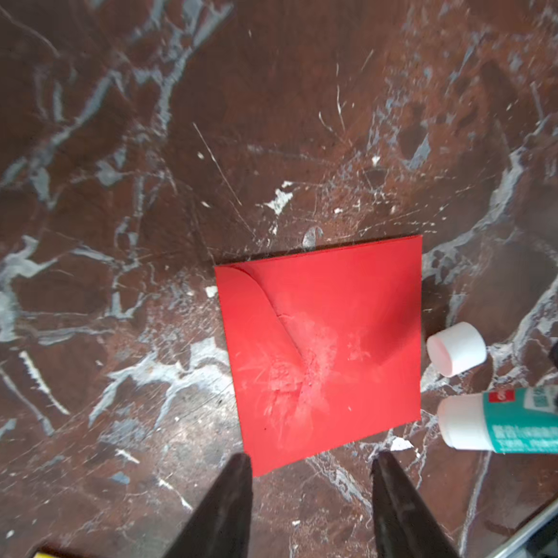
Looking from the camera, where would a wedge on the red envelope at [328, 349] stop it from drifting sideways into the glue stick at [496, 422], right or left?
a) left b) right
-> b)
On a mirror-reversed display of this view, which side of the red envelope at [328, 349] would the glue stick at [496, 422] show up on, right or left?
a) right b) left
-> b)
